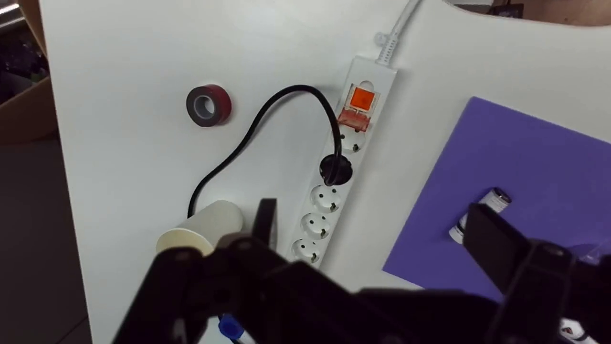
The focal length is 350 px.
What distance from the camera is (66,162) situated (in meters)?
0.576

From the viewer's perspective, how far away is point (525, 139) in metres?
0.390

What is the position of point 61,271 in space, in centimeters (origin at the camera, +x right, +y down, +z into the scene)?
(-89.5, 35.6, 127.4)

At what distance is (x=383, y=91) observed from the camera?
0.377 metres

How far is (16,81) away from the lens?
1.030 meters

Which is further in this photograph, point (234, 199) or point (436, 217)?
point (234, 199)

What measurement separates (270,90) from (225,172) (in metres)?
0.142

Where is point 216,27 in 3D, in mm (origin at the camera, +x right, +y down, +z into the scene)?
(-112, -180, 432)

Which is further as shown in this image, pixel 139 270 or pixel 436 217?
pixel 139 270

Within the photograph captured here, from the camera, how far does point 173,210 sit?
558 mm

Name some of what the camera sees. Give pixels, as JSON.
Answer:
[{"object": "vial", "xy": [496, 200]}]

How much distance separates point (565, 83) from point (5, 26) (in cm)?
122.5

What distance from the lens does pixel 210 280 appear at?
0.362 ft

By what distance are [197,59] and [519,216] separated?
446 mm

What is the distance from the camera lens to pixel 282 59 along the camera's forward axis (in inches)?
16.78

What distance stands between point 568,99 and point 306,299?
40.9 cm

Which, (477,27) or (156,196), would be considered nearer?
(477,27)

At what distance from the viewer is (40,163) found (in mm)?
1309
